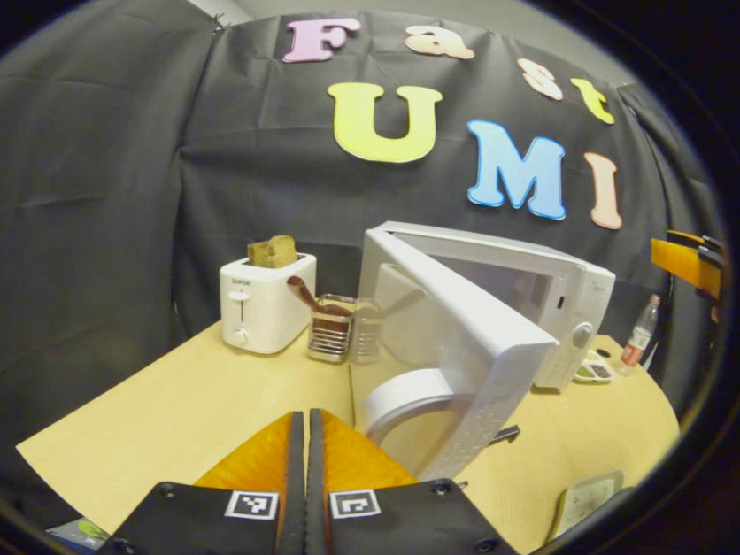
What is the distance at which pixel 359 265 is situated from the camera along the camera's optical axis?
855 millimetres

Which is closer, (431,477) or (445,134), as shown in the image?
(431,477)

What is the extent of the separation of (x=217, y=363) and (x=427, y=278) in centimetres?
43.1

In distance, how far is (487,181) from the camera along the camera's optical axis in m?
0.794

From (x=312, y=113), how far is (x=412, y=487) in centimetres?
94.0

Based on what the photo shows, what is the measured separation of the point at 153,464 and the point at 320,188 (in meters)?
0.829

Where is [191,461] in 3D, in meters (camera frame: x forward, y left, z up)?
(0.213, 0.192, -0.248)

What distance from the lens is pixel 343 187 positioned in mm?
797

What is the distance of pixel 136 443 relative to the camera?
0.658ft

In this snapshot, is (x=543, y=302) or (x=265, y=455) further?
(x=543, y=302)

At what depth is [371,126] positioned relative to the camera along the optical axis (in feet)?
2.454

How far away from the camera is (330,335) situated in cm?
50.0

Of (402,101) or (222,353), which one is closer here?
(222,353)

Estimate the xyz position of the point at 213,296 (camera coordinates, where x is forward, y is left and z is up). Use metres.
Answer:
(0.851, 0.526, -0.070)

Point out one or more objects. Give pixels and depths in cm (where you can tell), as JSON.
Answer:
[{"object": "white toaster", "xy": [265, 304], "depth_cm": 45.5}, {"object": "bottle", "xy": [639, 333]}, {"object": "white microwave", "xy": [566, 304]}, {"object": "wire utensil holder", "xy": [331, 329]}, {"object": "bread slice", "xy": [273, 250], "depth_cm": 51.8}, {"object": "white square block", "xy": [588, 497]}]

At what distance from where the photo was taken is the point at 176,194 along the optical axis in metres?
0.699

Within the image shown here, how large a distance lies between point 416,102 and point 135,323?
3.781 ft

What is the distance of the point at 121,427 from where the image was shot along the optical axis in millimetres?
213
